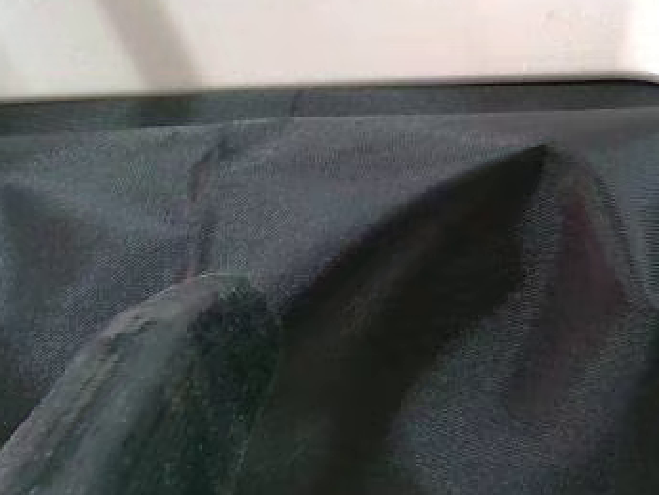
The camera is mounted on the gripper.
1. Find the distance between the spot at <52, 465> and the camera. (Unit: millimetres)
The depth is 66 millimetres.
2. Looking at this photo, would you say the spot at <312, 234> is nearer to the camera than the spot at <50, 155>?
Yes.
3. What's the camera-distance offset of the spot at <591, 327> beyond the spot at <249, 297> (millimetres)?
Estimated 21 millimetres.
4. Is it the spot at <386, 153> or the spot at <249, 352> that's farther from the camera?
The spot at <386, 153> is the more distant one.
